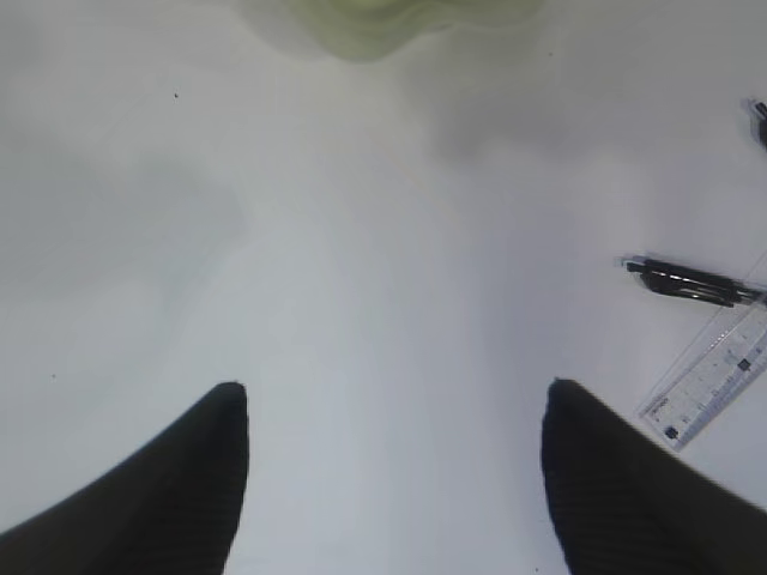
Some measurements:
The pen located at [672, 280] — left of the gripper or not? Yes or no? No.
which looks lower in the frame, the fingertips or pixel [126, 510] In the frame, pixel [126, 510] appears lower than the fingertips.
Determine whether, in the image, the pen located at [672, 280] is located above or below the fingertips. The pen located at [672, 280] appears above the fingertips in the image.
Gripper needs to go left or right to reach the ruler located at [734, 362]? Right for the ruler located at [734, 362].
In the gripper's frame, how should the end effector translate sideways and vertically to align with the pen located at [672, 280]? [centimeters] To center the pen located at [672, 280] on the tool axis, the gripper moves 14.3 cm to the right and 4.1 cm down.
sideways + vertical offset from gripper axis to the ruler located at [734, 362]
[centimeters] Move the gripper 17.7 cm to the right and 8.2 cm down.
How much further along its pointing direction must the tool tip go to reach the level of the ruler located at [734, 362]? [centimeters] About 16.8 cm, forward only.
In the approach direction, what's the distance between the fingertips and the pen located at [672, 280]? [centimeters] About 17.9 cm.
